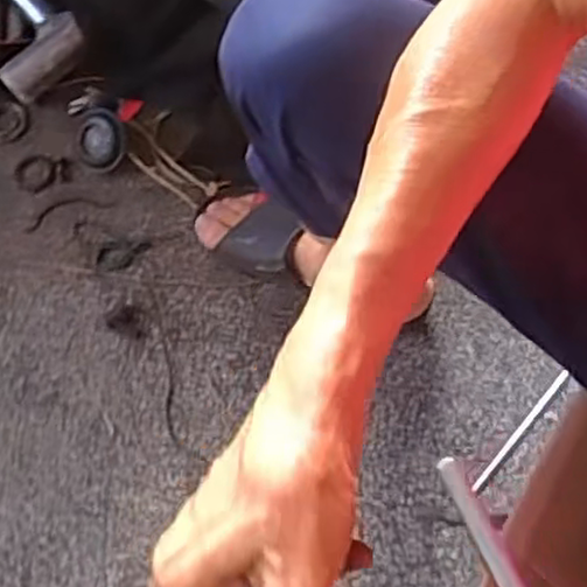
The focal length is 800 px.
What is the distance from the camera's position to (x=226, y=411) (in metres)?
0.756

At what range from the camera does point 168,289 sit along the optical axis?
0.782 m

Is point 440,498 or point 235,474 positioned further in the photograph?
point 440,498

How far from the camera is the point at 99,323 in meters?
0.771

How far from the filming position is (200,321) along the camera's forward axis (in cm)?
77.5

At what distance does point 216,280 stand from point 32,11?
1.127 feet

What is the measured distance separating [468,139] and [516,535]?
0.924ft

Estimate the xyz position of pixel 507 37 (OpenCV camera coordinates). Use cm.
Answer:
(8.7, -10.4, 30.8)

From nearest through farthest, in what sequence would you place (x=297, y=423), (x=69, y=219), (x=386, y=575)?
(x=297, y=423) < (x=386, y=575) < (x=69, y=219)

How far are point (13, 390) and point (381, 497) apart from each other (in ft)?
1.121

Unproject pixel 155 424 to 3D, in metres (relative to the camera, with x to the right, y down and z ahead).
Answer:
(-0.121, 0.110, 0.751)

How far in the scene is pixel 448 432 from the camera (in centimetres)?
75.5

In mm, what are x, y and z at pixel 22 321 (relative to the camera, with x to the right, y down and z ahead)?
(-252, 21, 775)

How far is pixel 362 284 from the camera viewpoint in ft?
0.984

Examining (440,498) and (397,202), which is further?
(440,498)

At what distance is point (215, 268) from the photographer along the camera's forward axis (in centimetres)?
78.5

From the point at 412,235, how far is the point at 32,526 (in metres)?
0.542

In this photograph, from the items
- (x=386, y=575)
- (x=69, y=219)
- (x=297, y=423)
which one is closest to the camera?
(x=297, y=423)

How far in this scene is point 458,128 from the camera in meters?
0.309

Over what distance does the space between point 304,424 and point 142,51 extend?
1.981 ft

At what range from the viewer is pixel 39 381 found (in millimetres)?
761

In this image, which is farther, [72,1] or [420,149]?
[72,1]

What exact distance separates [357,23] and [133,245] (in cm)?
49.1
